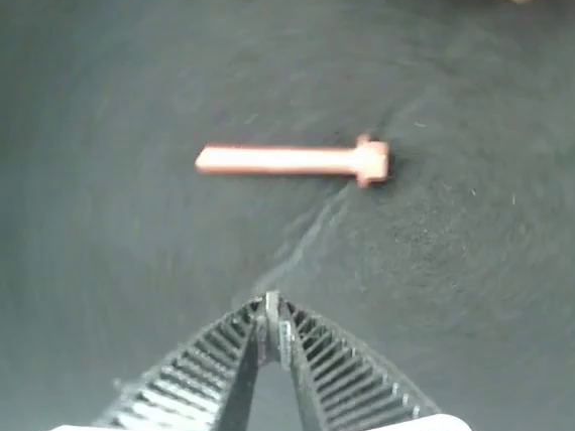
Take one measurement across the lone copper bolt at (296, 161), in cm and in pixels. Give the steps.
True span ≈ 7.4 cm
Edges: (195, 161), (388, 161)
Span in pixels = 388 − 195 = 193 px
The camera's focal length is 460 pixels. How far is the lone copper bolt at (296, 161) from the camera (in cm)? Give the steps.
Distance from the camera = focal length × true span ÷ span in pixels = 460 × 7.4 ÷ 193 = 17.6 cm
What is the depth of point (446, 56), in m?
0.158
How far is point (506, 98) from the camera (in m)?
0.161
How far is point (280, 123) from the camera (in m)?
0.171
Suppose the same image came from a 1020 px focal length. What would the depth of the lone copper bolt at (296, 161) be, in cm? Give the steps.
Distance from the camera = focal length × true span ÷ span in pixels = 1020 × 7.4 ÷ 193 = 39.1 cm
